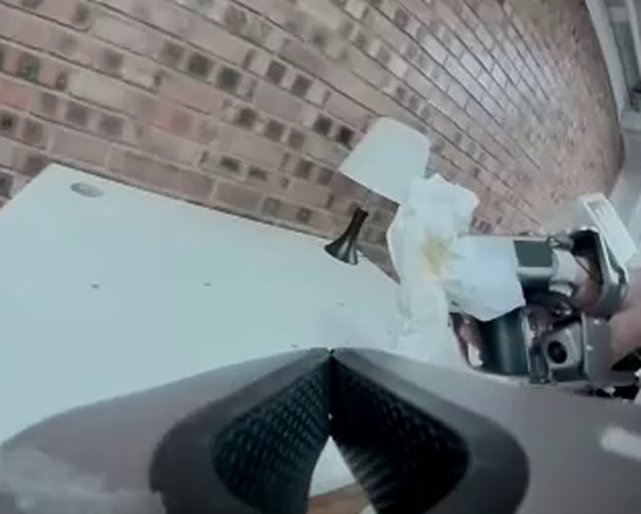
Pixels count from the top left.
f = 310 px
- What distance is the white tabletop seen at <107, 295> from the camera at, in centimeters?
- Its depth is about 30.5 centimeters.
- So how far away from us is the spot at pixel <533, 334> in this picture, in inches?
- That's 8.2 inches.
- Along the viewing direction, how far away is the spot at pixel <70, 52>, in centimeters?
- Looks like 40.5 centimeters.
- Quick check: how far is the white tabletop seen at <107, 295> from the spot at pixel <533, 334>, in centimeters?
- Somewhere around 39.8 centimeters.
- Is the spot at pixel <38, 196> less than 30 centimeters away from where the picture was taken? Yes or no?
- No.
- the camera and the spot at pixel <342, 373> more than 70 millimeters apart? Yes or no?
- Yes.
